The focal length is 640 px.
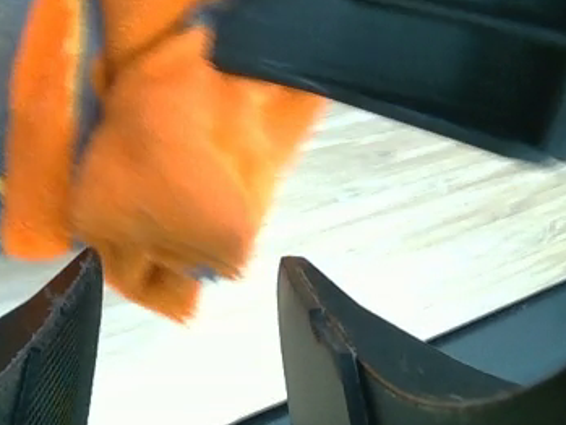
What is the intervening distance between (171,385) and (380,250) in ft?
0.305

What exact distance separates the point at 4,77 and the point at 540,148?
0.126 m

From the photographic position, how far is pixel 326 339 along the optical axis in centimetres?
9.9

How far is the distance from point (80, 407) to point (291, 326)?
0.147 ft

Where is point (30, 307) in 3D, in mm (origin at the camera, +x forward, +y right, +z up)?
(108, -45, -17)

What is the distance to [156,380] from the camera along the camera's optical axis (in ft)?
0.682

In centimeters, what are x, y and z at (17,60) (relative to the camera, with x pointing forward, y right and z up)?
(15.7, -6.9, 3.9)

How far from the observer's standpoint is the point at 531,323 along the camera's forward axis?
1.020 ft

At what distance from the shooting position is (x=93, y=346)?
13.5 centimetres

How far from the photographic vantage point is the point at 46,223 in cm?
16.6

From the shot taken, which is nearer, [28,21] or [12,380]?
[12,380]

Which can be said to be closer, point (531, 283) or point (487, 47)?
point (487, 47)

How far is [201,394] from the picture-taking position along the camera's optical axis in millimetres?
220

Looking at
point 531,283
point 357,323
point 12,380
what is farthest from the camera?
point 531,283

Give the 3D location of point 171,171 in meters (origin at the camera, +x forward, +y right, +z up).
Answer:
(0.151, -0.027, 0.010)

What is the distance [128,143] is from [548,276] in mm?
231

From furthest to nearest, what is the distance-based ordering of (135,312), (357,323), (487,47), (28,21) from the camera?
(135,312) > (28,21) > (487,47) > (357,323)

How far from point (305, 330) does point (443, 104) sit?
59mm

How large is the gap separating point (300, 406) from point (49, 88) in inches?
4.01

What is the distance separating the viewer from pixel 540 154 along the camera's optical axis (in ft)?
0.426

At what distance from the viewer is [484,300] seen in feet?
0.953

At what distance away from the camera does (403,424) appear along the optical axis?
66 millimetres
